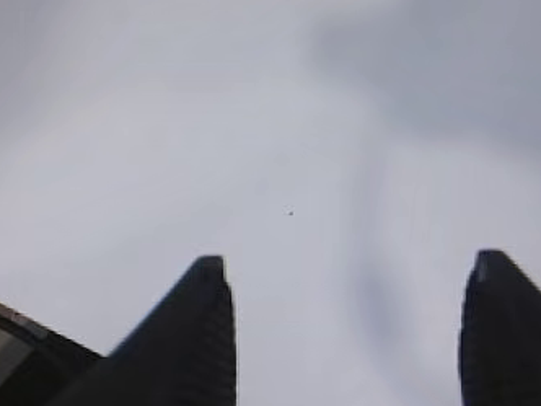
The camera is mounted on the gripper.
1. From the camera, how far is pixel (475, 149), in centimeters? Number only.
28.7
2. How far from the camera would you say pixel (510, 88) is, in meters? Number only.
0.282
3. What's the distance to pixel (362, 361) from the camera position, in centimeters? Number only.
30.4
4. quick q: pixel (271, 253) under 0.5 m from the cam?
Yes
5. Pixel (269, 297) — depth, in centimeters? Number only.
31.2
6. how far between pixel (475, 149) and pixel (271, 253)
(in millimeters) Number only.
87
